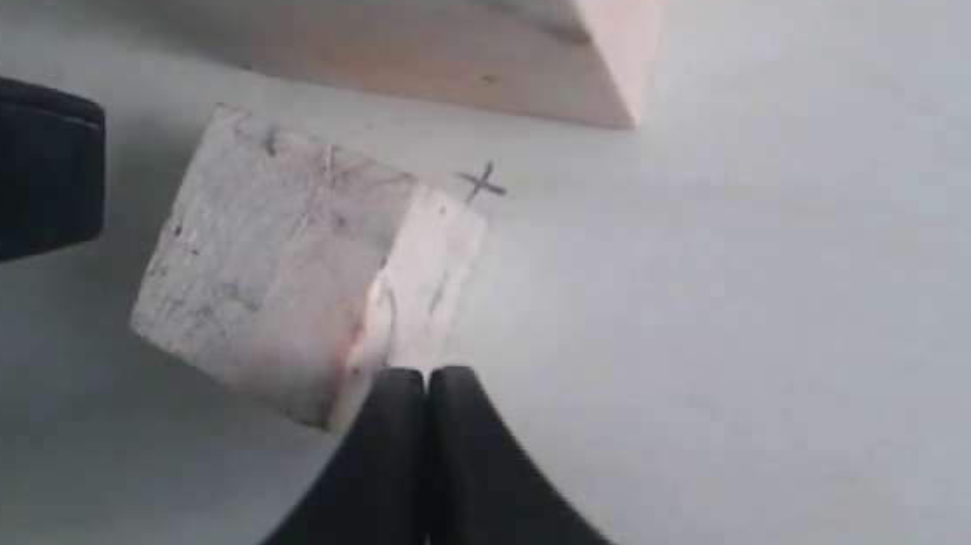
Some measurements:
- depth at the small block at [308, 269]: 12.6 centimetres
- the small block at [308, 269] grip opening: 5.3 centimetres
